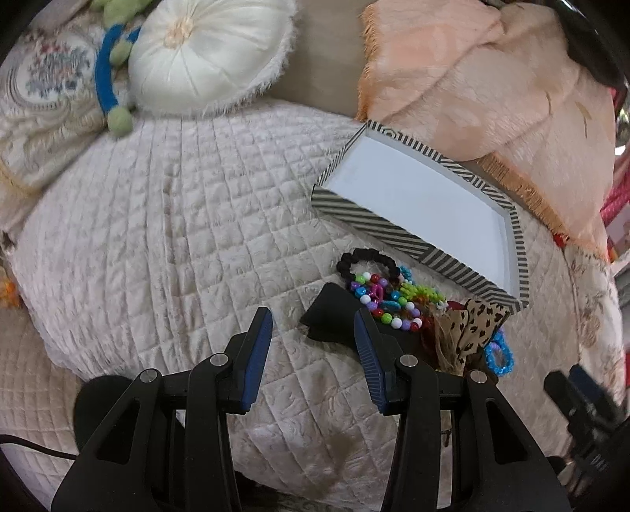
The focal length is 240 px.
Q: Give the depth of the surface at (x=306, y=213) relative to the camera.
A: ~28.8 centimeters.
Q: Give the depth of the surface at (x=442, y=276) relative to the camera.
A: ~27.2 centimeters.
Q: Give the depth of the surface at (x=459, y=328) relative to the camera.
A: ~17.8 centimeters.
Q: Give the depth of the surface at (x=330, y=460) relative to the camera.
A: ~15.5 centimeters.
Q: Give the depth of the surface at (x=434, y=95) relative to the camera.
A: ~35.6 centimeters.
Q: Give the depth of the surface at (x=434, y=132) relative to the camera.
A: ~39.6 centimeters.
